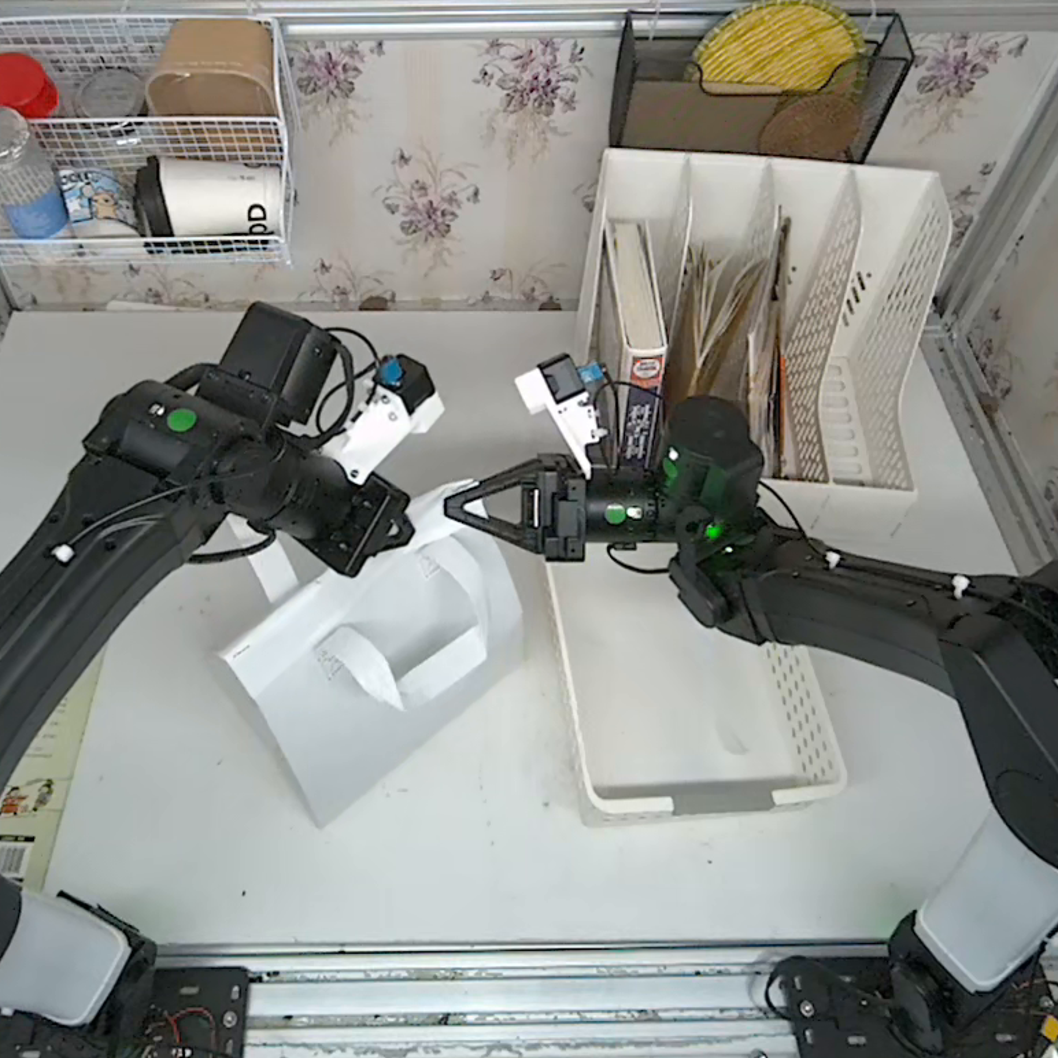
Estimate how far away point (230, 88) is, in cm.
91.1
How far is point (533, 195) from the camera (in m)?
1.151
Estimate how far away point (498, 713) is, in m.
0.904
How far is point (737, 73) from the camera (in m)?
0.979
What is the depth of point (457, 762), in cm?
87.6
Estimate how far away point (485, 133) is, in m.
1.102
